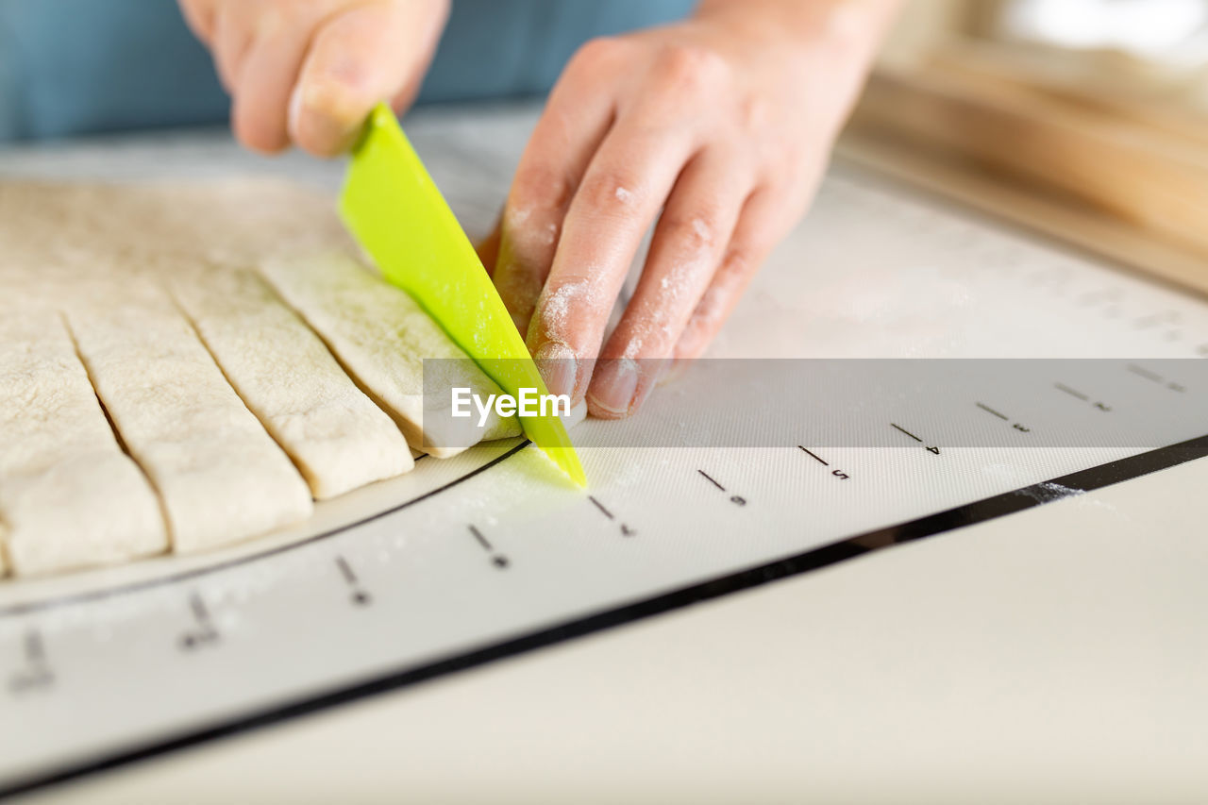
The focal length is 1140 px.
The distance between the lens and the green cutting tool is 27.6 cm.
